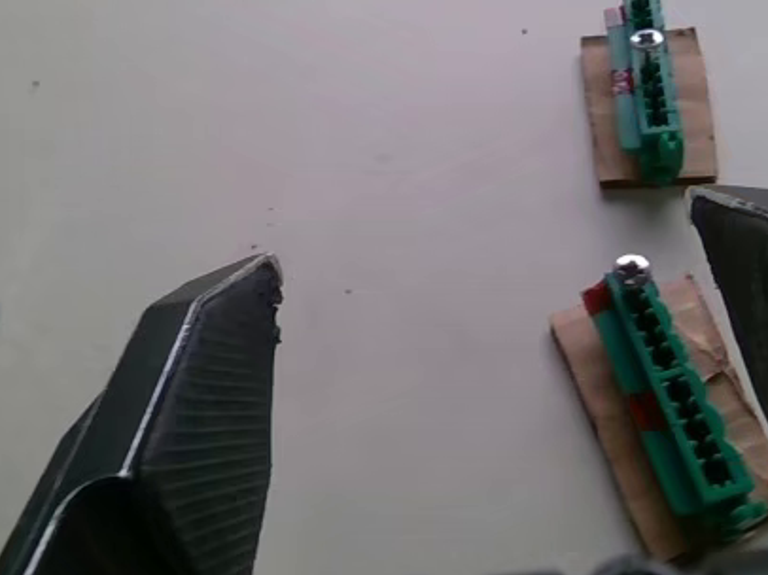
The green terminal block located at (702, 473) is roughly 1.4 cm across.
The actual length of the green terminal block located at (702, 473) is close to 4.8 cm.
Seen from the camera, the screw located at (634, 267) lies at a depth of 13.8 cm.
